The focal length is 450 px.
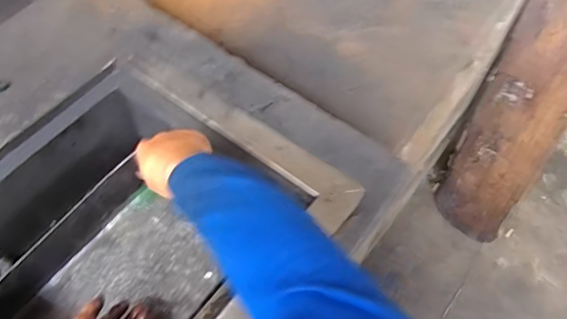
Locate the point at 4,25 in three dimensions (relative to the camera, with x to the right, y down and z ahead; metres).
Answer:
(-0.506, -0.244, 0.776)

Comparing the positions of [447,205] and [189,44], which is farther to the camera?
[447,205]

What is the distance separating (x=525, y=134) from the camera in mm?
1362

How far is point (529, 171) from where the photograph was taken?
54.73 inches

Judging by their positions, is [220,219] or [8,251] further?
[8,251]

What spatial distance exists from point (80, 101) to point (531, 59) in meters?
1.18

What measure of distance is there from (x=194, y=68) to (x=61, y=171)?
308 mm

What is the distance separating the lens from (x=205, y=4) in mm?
1083

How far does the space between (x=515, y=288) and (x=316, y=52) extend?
3.647 ft

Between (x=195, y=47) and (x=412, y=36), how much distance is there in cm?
47.9

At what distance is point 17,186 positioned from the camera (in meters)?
0.72

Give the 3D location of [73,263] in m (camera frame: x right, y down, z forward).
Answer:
(-0.375, 0.185, 0.783)

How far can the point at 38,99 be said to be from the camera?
728 mm

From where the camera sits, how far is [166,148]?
0.55m

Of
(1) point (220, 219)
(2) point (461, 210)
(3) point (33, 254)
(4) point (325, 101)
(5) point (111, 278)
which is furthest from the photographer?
(2) point (461, 210)

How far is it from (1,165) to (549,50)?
1.33 meters

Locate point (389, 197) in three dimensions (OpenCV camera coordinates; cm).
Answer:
(14.6, 5.3, 65.5)

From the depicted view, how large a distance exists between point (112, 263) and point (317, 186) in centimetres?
40.2

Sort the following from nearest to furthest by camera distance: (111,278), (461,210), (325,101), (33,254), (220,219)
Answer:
(220,219) → (33,254) → (111,278) → (325,101) → (461,210)

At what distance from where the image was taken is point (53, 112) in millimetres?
729

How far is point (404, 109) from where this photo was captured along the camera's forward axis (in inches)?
35.84

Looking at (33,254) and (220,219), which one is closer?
(220,219)

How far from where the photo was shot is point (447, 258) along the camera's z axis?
5.107 feet
